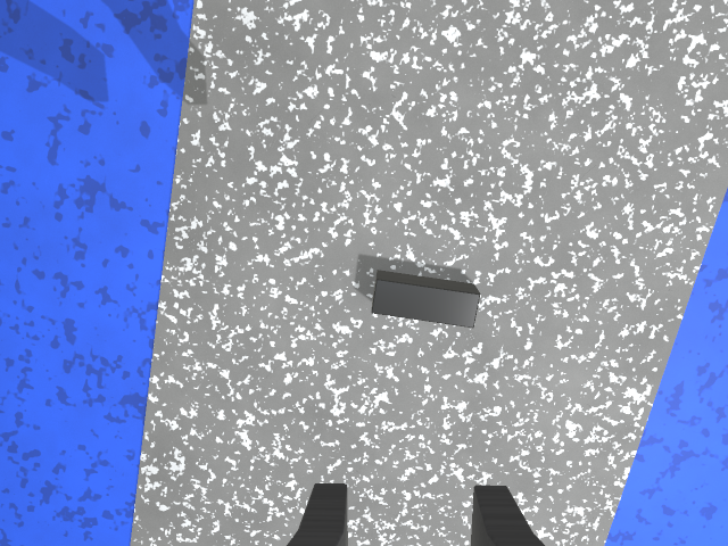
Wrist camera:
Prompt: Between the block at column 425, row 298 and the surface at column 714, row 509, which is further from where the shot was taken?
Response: The surface at column 714, row 509

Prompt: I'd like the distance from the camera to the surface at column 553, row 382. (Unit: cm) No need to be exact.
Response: Around 38cm

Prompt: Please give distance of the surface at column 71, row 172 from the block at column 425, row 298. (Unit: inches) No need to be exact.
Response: Around 9in

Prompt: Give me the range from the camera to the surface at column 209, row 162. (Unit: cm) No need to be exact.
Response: Around 36cm

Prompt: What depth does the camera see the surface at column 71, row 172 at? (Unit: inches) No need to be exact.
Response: Around 14in

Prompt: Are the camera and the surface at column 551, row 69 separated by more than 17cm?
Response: Yes

